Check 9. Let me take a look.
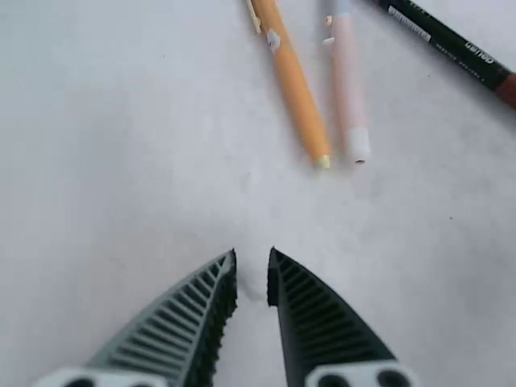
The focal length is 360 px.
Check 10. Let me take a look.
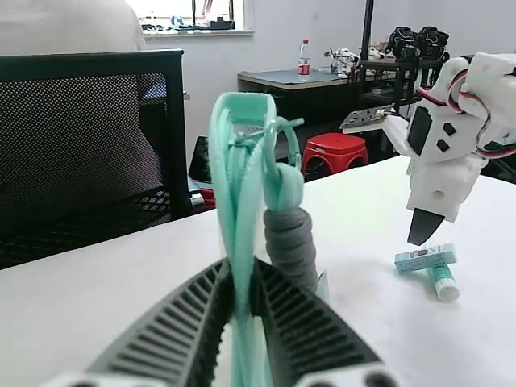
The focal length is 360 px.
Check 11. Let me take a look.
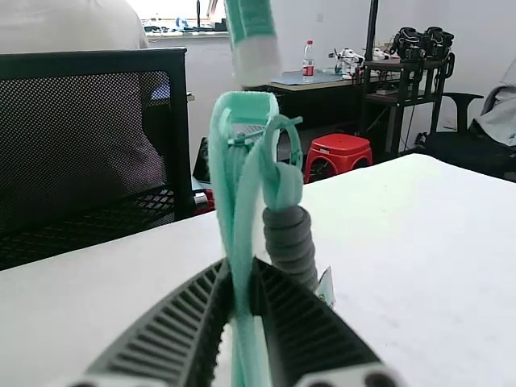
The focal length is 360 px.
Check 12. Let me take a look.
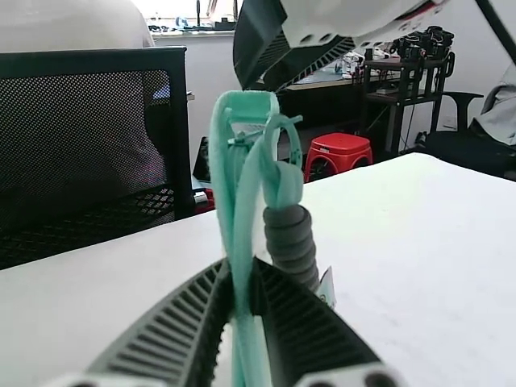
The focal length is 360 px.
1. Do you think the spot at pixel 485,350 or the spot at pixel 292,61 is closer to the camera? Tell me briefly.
That's the spot at pixel 292,61.
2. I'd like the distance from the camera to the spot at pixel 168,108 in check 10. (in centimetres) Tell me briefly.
Roughly 66.8 cm from the viewpoint.
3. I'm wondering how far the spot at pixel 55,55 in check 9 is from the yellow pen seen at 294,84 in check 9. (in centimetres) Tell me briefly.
~14.9 cm
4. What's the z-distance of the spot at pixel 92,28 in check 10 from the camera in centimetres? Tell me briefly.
Roughly 67.3 cm from the viewpoint.
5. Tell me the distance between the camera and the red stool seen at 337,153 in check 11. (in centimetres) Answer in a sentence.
The camera is 203.9 cm from the red stool seen at 337,153 in check 11.
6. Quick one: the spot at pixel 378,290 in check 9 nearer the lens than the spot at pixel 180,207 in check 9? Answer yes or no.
Yes
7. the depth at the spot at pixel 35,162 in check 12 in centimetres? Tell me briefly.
It's roughly 62.2 cm from the lens.
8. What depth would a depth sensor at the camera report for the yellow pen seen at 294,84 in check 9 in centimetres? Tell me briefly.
Depth: 18.4 cm.
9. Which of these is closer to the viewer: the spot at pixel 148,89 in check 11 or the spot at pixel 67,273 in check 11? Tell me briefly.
It's the spot at pixel 67,273 in check 11.
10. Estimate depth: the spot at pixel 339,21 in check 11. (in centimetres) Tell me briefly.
About 292.0 cm from the camera.
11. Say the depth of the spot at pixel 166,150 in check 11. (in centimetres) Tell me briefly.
It's roughly 72.5 cm from the lens.
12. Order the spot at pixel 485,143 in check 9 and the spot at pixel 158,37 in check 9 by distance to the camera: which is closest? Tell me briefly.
The spot at pixel 485,143 in check 9 sits closer.
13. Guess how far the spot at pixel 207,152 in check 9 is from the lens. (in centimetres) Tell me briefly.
18.6 cm, roughly.
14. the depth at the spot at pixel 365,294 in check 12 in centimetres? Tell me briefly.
33.5 cm from the camera.
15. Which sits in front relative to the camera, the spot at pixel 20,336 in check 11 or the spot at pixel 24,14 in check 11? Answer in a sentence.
The spot at pixel 20,336 in check 11 is the nearer one.
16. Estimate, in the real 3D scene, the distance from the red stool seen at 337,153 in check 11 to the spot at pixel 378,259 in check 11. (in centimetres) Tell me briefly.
Somewhere around 171.5 cm.
